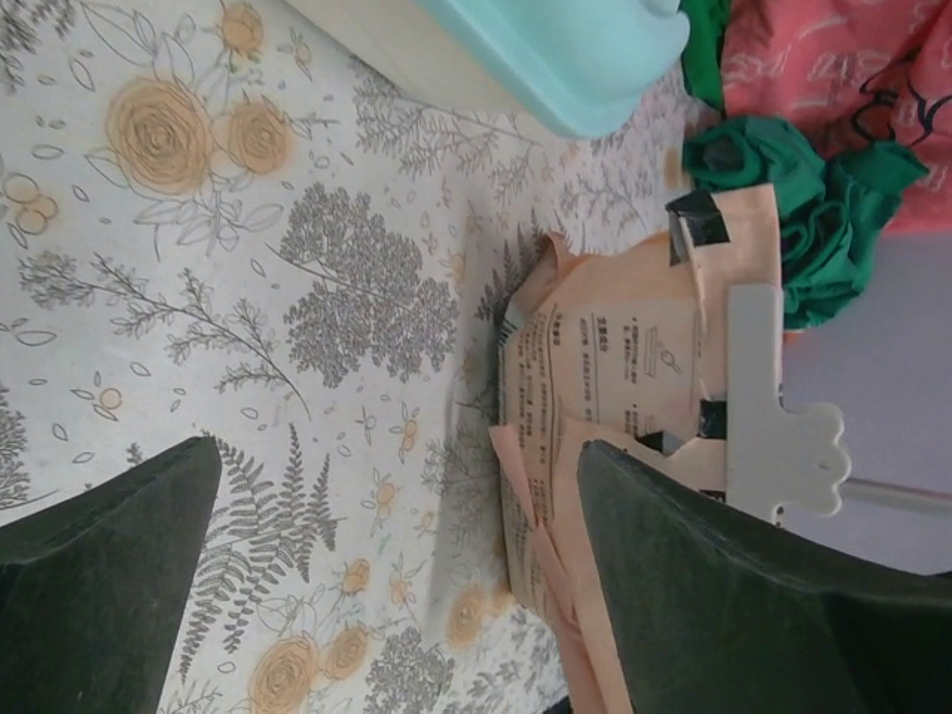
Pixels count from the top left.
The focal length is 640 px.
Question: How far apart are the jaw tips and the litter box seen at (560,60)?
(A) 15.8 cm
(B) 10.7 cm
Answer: (A) 15.8 cm

